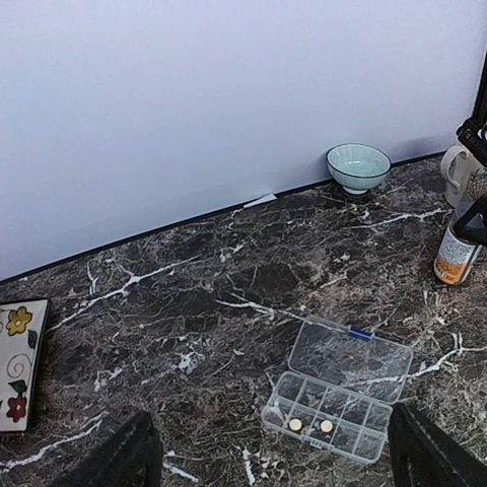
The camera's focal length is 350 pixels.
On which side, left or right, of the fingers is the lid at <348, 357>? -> Right
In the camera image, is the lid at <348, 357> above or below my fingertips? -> Above
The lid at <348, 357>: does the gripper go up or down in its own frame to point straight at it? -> Down
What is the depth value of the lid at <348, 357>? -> 0.384 m
